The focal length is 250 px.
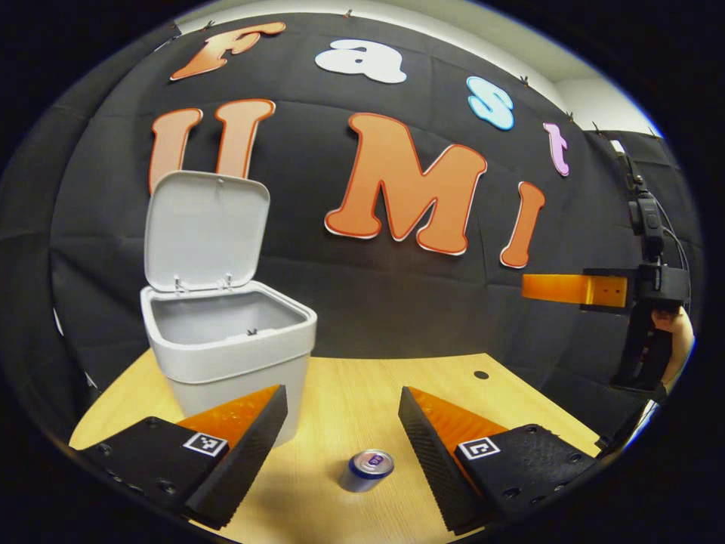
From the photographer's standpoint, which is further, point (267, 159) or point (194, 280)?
point (267, 159)

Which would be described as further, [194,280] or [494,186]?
[494,186]

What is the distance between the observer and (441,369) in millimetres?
701

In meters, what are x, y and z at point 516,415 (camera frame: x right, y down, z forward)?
(0.435, 0.436, 0.450)

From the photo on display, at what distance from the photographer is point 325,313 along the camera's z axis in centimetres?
57.8

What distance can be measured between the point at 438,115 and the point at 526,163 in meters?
0.325

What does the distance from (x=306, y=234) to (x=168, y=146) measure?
415 mm

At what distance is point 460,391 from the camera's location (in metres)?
0.581

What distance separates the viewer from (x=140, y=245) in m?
0.387

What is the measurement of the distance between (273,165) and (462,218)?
1.462 feet

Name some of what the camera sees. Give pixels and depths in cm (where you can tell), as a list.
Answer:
- pop can (368,471)
- table (380,392): 55.7 cm
- bin (229,355): 20.1 cm

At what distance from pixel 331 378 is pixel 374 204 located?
505 millimetres

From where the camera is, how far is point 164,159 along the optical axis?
0.343 m

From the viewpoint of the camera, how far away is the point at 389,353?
0.689 meters

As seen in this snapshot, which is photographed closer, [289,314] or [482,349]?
[289,314]

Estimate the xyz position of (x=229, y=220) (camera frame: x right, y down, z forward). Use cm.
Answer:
(-21.4, -9.7, 34.1)

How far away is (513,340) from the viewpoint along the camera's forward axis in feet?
2.645

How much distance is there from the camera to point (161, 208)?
0.236 meters
